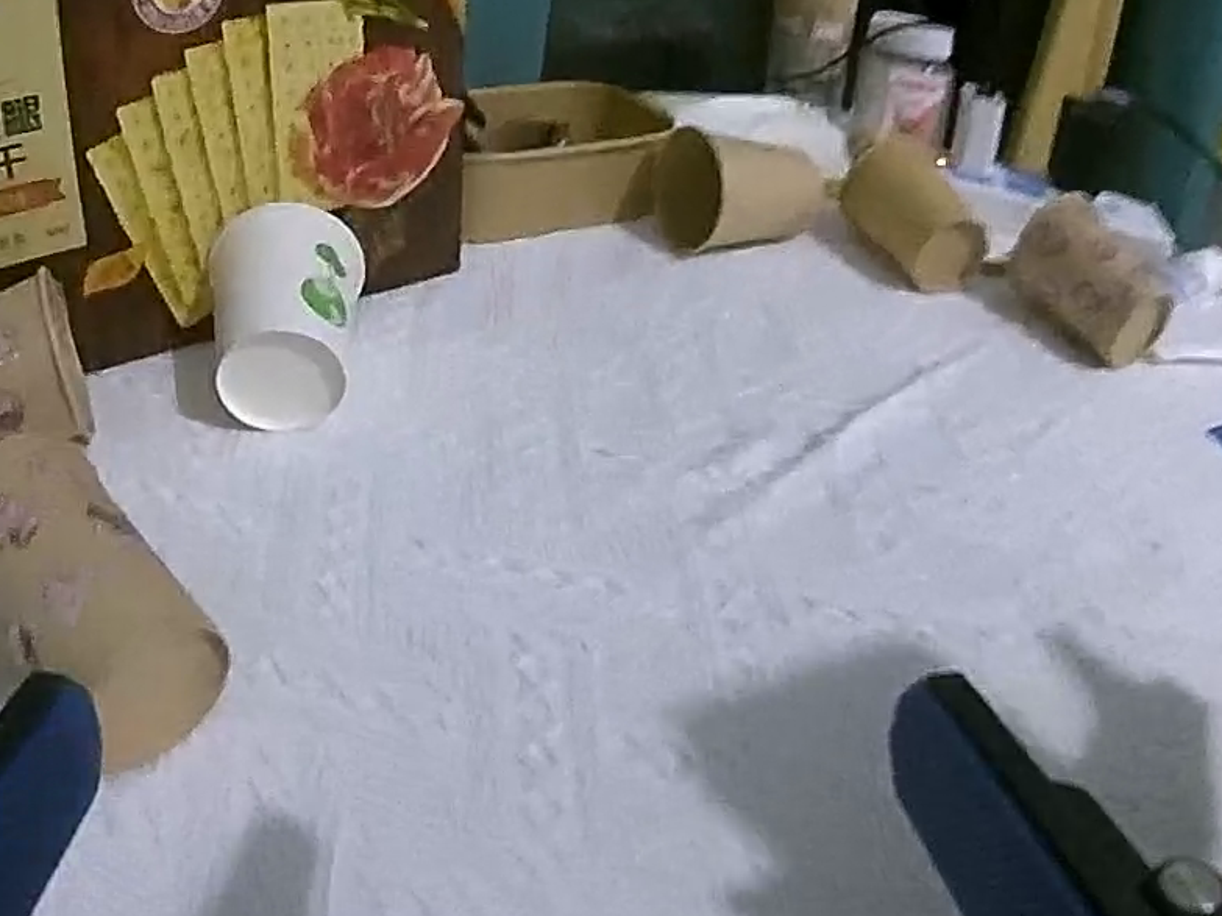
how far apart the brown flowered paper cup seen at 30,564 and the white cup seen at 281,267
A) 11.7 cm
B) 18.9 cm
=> B) 18.9 cm
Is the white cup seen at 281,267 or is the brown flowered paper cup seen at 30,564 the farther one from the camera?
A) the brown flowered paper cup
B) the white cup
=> B) the white cup
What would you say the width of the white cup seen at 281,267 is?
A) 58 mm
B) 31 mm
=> A) 58 mm
